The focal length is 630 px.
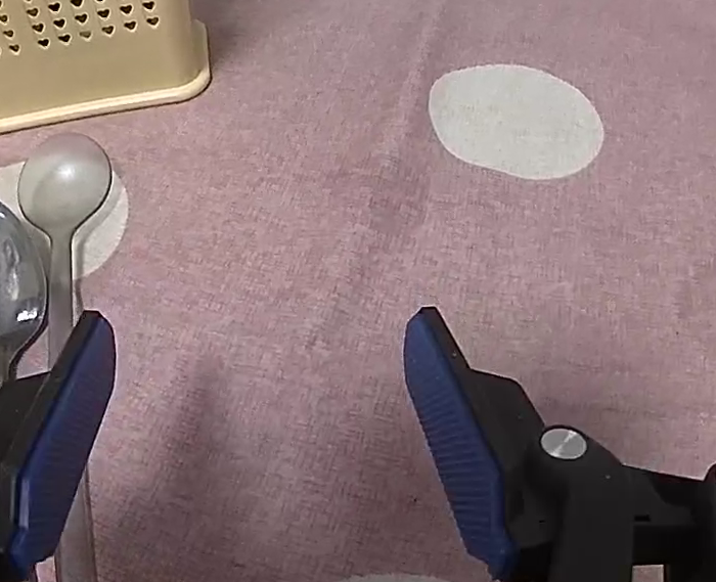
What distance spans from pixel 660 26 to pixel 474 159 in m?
0.152

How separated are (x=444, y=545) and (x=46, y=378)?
0.330ft

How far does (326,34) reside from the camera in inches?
10.56

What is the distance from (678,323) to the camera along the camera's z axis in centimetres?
17.9

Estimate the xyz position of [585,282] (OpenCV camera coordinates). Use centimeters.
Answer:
(7.1, 0.0, 18.9)

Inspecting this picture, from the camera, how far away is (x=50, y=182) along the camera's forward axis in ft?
0.682

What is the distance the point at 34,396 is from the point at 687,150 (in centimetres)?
23.6

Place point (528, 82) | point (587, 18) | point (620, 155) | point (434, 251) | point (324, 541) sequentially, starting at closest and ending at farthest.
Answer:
point (324, 541) < point (434, 251) < point (620, 155) < point (528, 82) < point (587, 18)

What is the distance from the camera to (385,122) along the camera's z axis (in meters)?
0.230

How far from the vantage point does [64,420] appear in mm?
88

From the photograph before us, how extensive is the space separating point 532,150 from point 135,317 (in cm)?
15.0

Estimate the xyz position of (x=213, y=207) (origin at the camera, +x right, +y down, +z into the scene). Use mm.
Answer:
(-49, -28, 207)

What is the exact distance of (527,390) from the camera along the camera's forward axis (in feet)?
0.555

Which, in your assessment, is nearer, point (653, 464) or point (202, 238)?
point (653, 464)

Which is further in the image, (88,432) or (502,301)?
(502,301)

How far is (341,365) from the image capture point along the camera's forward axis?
0.570 feet

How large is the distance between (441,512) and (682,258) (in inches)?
4.57

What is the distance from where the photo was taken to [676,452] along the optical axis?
0.510 ft

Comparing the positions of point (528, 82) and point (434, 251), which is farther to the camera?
point (528, 82)

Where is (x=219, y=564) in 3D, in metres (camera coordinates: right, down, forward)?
(-0.031, 0.068, 0.141)

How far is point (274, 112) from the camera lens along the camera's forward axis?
0.236 meters

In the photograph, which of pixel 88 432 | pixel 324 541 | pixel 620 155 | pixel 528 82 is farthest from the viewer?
pixel 528 82

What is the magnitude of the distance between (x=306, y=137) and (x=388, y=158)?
0.105 ft
